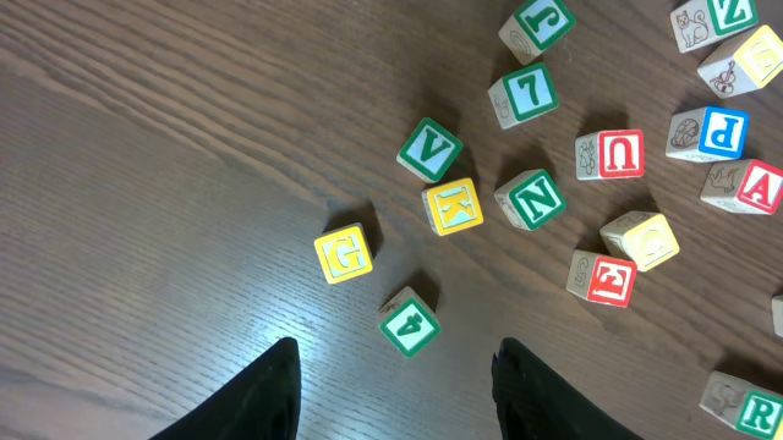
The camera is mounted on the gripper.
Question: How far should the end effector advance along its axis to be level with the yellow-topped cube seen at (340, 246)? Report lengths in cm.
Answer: 14.5 cm

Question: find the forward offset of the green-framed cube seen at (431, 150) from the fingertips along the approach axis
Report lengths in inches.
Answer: 6.7 in

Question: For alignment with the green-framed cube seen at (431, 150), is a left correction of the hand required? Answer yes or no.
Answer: No

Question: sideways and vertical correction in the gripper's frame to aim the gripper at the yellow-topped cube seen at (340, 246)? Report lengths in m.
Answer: Left by 0.033 m, down by 0.051 m

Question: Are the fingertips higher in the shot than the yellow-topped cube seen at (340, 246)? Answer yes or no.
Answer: No

